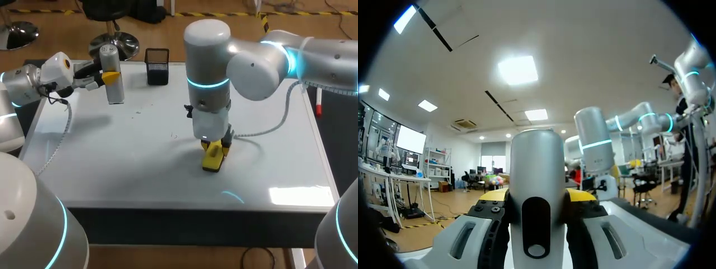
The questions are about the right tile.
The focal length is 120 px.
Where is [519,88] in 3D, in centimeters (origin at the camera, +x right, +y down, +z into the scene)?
(-43.7, -107.6, 235.2)

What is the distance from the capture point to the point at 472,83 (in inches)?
77.24

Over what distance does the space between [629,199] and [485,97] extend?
4.119 m

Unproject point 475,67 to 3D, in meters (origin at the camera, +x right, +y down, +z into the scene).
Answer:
(-1.136, -1.261, 1.600)

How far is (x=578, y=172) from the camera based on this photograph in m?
4.060

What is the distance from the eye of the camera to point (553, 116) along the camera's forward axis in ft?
12.279

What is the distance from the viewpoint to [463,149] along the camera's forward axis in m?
4.728

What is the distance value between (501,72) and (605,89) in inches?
90.63

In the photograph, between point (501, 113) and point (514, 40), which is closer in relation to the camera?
point (514, 40)

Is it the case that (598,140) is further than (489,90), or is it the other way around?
(489,90)

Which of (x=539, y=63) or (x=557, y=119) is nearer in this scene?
(x=539, y=63)

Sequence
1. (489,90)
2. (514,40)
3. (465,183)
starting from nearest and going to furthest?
1. (514,40)
2. (489,90)
3. (465,183)

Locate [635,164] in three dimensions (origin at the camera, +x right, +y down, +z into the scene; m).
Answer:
(3.670, 1.009, 3.358)

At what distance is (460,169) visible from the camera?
4.406 metres

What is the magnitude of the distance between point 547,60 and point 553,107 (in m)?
1.613

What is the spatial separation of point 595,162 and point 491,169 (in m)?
5.791

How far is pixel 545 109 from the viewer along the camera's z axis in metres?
3.294

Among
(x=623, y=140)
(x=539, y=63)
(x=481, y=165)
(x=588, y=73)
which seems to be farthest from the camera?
(x=481, y=165)

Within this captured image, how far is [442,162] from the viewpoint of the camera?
11.750ft

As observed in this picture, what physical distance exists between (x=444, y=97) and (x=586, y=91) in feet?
11.551

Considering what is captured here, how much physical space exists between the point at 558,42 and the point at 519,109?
2168mm

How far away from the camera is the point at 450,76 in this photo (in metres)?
1.602

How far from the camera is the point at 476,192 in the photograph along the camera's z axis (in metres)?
3.762
